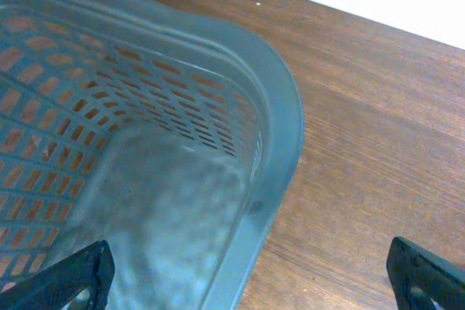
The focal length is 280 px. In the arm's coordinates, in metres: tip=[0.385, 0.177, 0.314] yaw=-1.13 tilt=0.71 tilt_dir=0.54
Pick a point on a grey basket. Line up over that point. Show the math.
Grey basket: at (151, 126)
Where the gripper would land: (256, 247)
Error right in the picture ≈ -0.179 m
Error up in the picture ≈ 0.158 m
Picture right, in the arm's axes = (cos(yaw), sin(yaw)) = (cos(-1.13), sin(-1.13)) = (0.427, -0.904)
Picture up, in the arm's axes = (-sin(yaw), cos(yaw)) = (0.904, 0.427)
Move = error right × picture right + error up × picture up = -0.179 × (0.427, -0.904) + 0.158 × (0.904, 0.427) = (0.066, 0.229) m
Target = tip + move = (0.385, 0.177) + (0.066, 0.229) = (0.451, 0.406) m
Length of the move = √(0.066² + 0.229²) = 0.238 m
Lined up before moving (within 0.02 m)? 0.238 ≥ 0.02, so no
